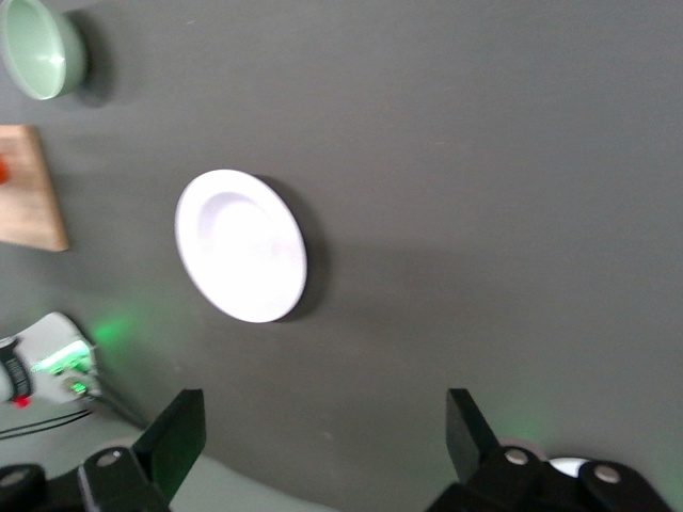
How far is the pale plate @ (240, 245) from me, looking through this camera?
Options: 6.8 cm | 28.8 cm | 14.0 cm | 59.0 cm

59.0 cm

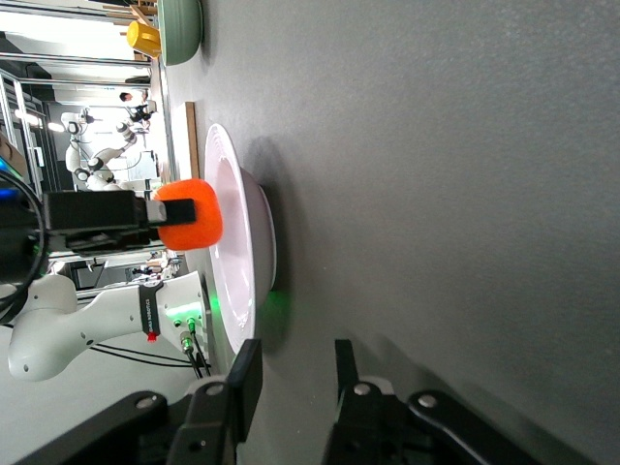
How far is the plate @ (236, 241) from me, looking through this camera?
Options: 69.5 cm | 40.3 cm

40.3 cm

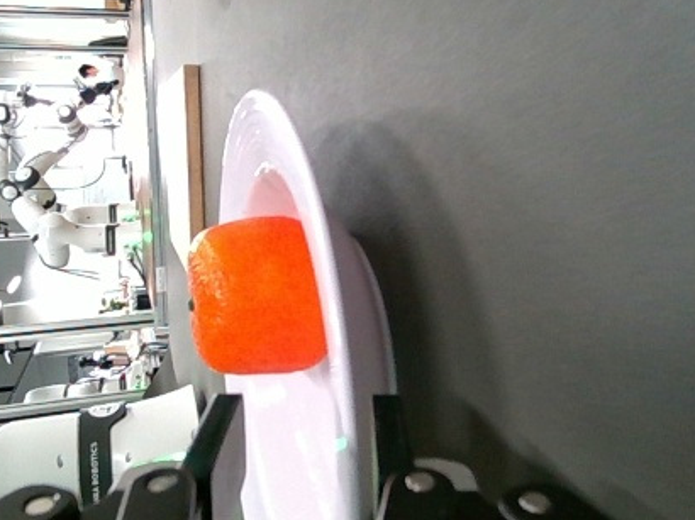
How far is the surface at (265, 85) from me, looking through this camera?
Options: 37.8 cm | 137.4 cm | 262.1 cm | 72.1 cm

37.8 cm

